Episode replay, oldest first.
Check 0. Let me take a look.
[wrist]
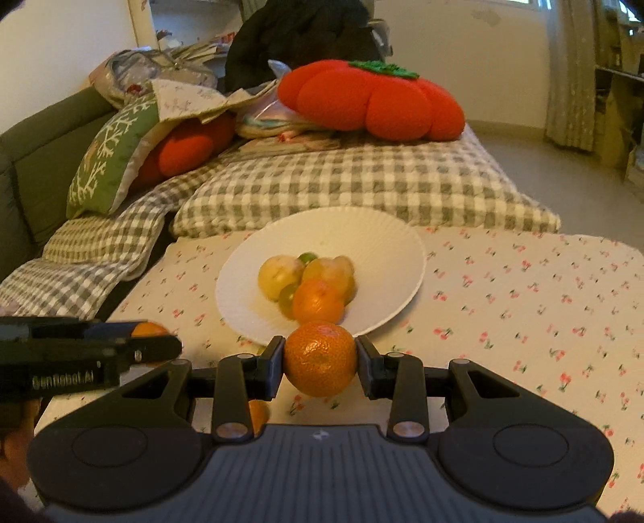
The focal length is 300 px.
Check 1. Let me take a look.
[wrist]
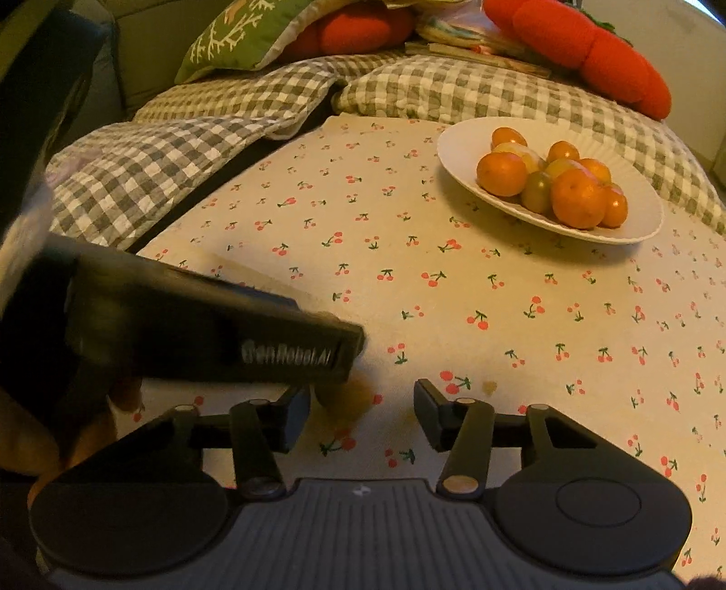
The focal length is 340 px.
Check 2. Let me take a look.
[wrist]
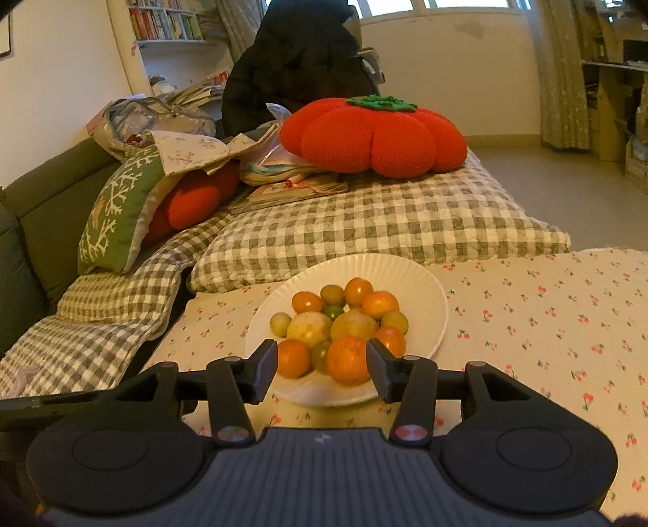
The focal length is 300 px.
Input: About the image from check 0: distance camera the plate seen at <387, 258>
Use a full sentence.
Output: From the lens, the plate seen at <387, 258> is about 306 mm away.
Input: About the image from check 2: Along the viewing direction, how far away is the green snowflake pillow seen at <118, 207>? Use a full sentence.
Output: The distance from the camera to the green snowflake pillow seen at <118, 207> is 490 mm.
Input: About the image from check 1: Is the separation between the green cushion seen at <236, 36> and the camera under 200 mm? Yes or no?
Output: no
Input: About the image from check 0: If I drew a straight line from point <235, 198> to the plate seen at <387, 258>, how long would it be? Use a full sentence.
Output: The Euclidean distance from point <235, 198> to the plate seen at <387, 258> measures 260 mm.
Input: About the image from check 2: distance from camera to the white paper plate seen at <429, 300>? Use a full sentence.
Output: The camera sees the white paper plate seen at <429, 300> at a depth of 290 mm.
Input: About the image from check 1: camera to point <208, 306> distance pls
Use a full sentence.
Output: Point <208, 306> is at a depth of 68 mm.
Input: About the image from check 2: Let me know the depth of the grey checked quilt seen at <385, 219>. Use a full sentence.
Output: Relative to the camera, the grey checked quilt seen at <385, 219> sits at a depth of 412 mm.
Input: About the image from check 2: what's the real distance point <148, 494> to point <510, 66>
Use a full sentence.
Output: The Euclidean distance from point <148, 494> to point <510, 66> measures 2500 mm.
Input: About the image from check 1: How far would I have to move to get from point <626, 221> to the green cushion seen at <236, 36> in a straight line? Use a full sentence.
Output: The vector from point <626, 221> to the green cushion seen at <236, 36> has a length of 583 mm.
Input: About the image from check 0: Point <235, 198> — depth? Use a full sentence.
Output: From the lens, point <235, 198> is about 439 mm away.
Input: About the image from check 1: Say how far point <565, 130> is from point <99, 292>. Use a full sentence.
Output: The distance separating point <565, 130> and point <99, 292> is roughly 405 mm.
